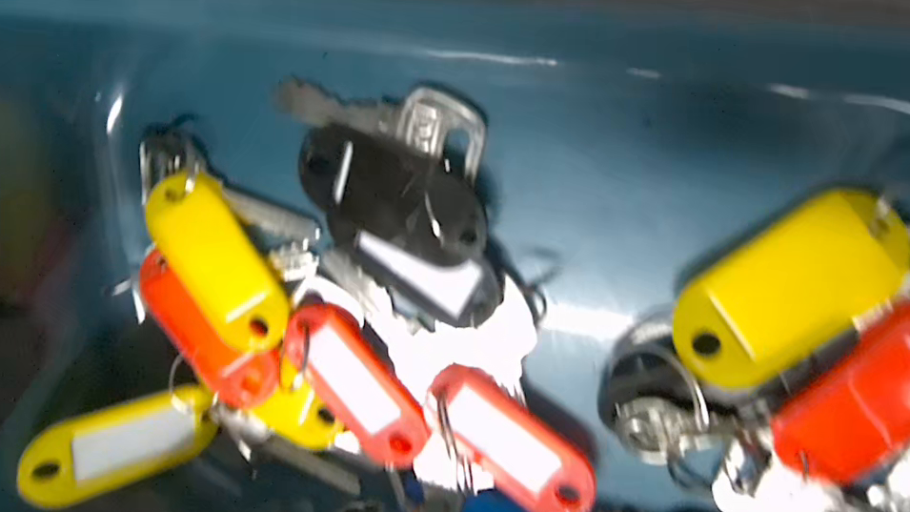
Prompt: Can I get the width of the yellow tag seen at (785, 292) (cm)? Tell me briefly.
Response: I'd estimate 2.4 centimeters.

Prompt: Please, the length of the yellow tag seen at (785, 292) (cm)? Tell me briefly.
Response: It's about 5.0 centimeters long.

